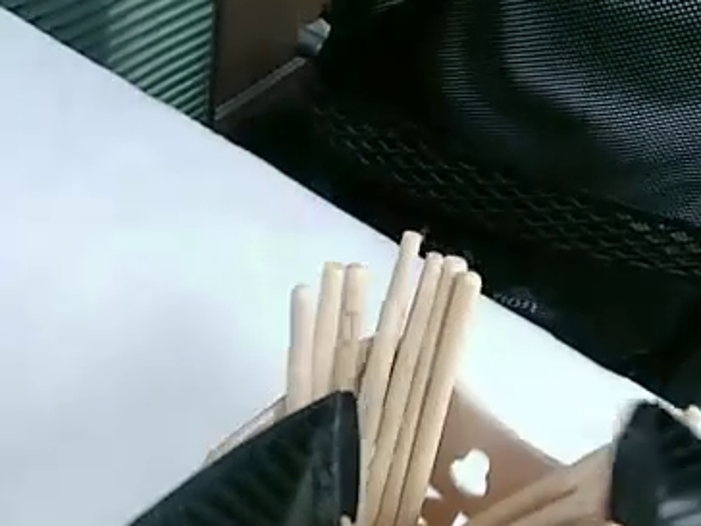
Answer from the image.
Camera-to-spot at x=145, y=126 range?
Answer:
Depth: 0.500 m.
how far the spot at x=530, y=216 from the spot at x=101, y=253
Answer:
Just about 0.403 m.
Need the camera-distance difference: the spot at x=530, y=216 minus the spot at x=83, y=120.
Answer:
Close to 0.234 m.
